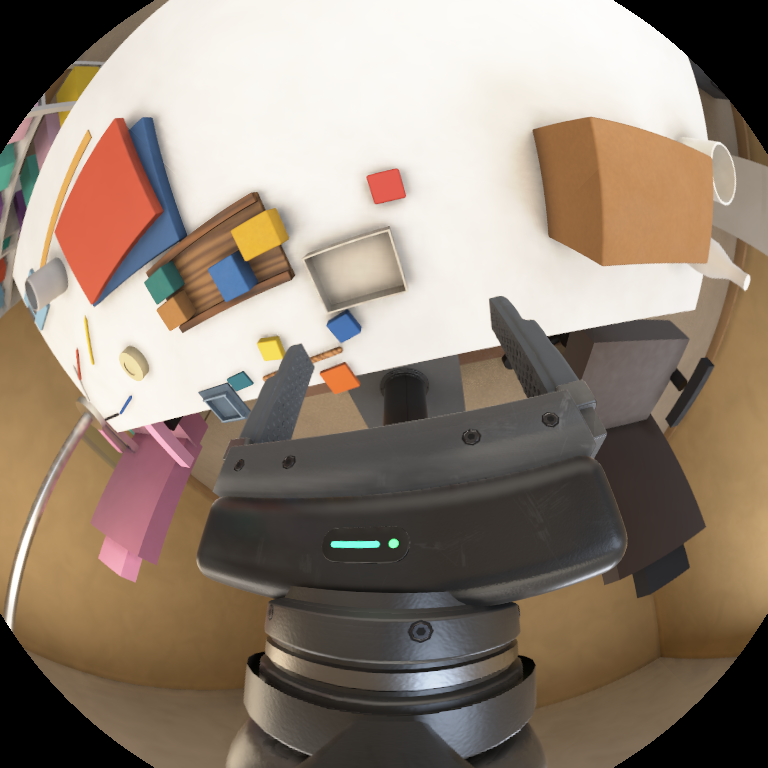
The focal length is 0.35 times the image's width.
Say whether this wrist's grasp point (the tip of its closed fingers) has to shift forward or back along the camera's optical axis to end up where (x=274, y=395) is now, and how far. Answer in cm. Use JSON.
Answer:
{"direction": "back", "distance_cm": 2.8}

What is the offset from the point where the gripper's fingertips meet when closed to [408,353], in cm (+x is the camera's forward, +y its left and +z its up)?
(29.5, -3.5, 2.2)

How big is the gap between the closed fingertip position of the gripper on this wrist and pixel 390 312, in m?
0.26

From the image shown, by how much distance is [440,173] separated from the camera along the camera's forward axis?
25.7 cm

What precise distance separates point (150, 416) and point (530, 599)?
4.11m

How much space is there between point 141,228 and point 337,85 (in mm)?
339

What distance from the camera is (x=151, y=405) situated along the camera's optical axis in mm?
583

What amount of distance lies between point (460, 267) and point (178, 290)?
46.3cm

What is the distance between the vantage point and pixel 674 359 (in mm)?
583

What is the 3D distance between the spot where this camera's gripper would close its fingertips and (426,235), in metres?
0.24

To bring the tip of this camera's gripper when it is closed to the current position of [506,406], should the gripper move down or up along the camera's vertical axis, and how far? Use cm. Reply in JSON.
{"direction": "down", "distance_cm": 3.5}

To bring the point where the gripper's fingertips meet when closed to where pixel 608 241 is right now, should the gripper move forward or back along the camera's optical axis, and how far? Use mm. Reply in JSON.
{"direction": "forward", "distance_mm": 27}

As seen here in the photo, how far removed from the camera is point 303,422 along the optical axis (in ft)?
5.68

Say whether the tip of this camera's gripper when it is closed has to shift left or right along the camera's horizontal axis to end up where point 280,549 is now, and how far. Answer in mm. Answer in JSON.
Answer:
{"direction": "left", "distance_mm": 30}

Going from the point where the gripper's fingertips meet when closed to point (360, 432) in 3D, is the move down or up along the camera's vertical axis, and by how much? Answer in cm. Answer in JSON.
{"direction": "down", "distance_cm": 4.2}

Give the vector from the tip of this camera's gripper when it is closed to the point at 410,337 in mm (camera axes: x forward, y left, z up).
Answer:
(274, -36, 45)

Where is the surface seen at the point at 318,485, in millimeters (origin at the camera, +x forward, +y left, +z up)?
(64, 17, -26)

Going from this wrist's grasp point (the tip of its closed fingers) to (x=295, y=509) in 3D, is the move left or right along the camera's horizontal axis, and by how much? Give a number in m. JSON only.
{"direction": "left", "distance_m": 0.028}

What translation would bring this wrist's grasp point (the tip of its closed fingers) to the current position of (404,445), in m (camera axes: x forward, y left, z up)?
(-0.086, 0.001, -0.044)

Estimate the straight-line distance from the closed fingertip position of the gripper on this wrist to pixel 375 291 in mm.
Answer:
244
